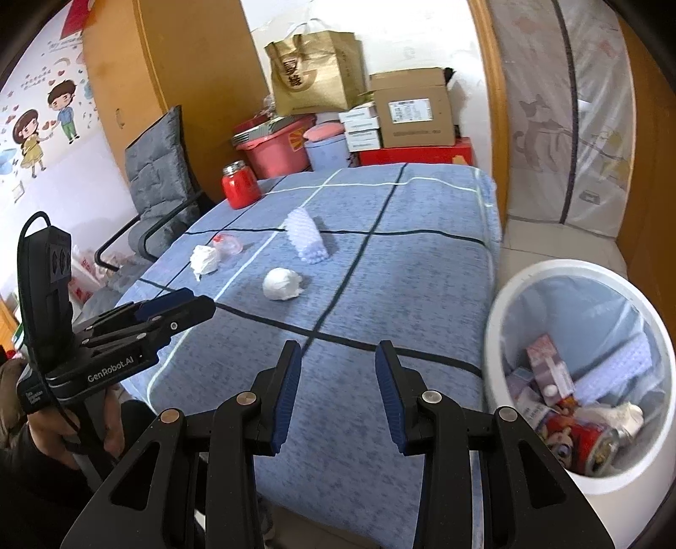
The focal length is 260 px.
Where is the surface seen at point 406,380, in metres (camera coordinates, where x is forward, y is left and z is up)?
(0.086, -0.025, -0.034)

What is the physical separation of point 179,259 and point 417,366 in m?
0.46

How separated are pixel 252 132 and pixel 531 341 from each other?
99.9cm

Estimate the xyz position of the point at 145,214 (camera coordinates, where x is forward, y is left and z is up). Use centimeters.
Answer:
(74.2, 70.0, 25.7)

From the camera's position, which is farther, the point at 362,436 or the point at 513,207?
the point at 513,207

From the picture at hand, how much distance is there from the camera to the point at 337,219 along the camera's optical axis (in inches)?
14.91

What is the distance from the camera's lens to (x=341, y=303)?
0.821 feet

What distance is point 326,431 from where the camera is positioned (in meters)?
0.16

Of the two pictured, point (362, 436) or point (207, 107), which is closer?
point (362, 436)

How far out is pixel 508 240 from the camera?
3.303 ft

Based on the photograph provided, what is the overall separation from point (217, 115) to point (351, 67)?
531 mm

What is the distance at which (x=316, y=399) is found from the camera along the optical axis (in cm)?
17.6

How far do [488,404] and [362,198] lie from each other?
356 mm

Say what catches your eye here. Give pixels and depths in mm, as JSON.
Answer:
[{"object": "bin", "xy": [507, 295], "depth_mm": 199}]

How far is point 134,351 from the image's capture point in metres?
0.11

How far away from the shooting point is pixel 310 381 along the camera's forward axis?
189mm

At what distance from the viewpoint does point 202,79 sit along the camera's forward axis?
65.7 centimetres

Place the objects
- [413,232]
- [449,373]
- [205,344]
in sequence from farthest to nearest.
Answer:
1. [413,232]
2. [205,344]
3. [449,373]
